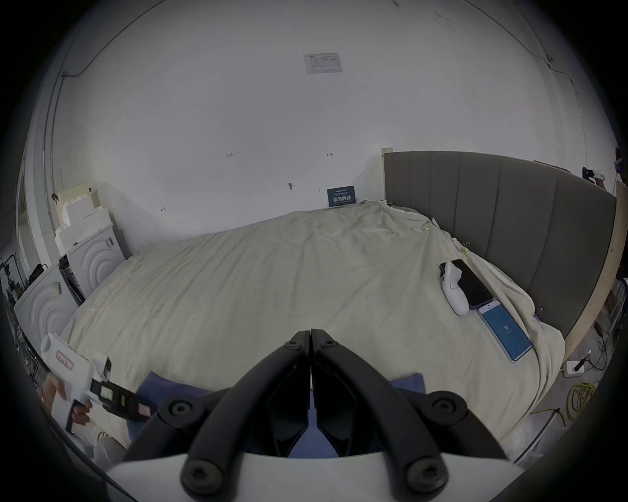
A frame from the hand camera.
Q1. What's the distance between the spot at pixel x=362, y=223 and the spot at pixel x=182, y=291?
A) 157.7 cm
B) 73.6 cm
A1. B

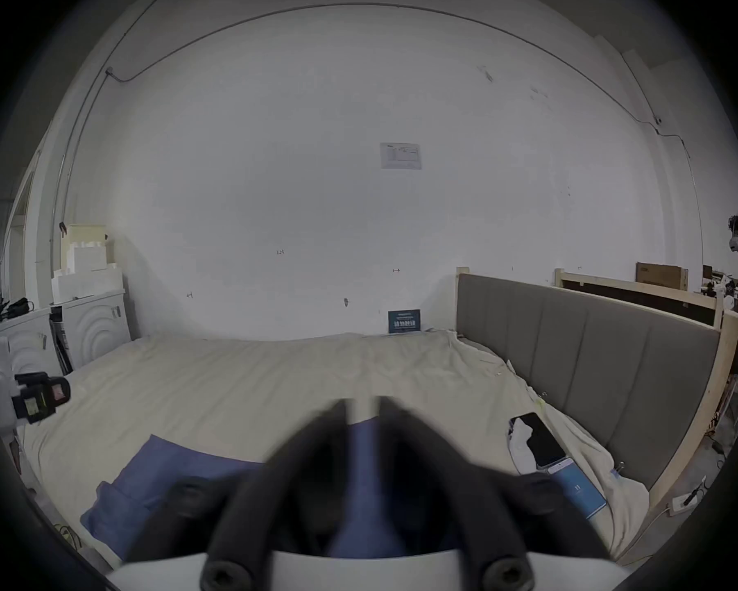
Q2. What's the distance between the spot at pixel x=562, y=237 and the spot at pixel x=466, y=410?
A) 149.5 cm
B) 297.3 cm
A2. A

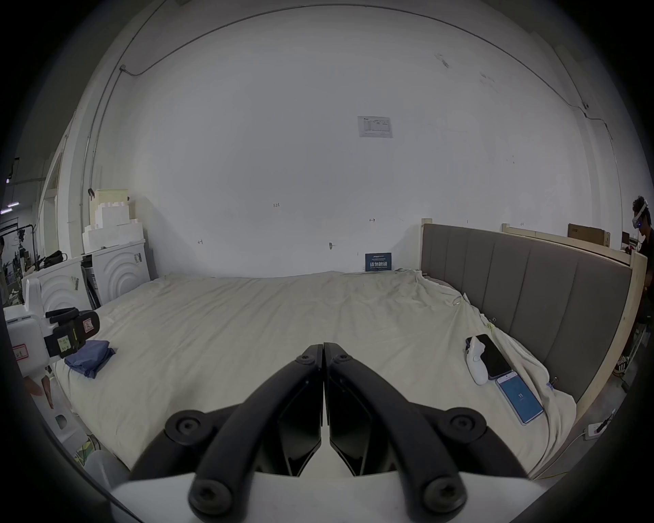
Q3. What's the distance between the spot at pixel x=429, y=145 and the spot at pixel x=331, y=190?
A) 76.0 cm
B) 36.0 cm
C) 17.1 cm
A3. A

